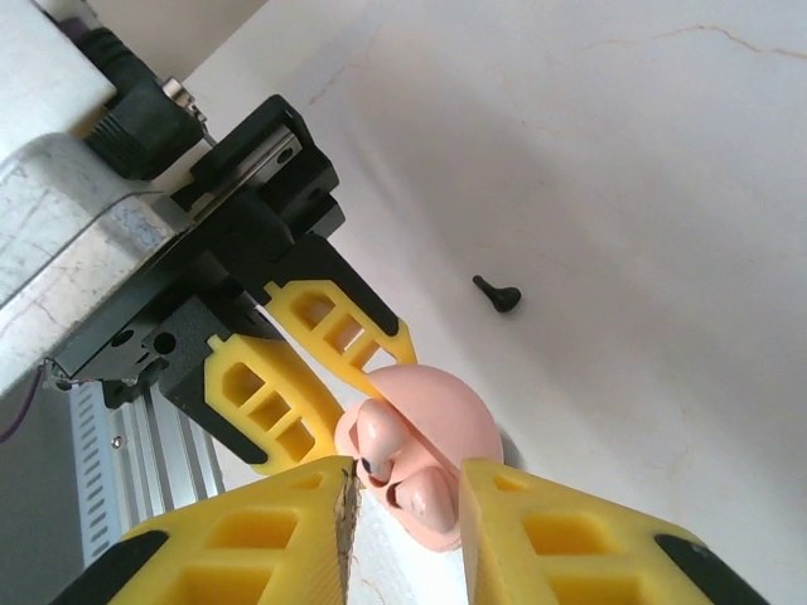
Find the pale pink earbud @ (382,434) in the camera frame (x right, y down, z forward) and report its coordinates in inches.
(-0.2, 1.3, 4.7)
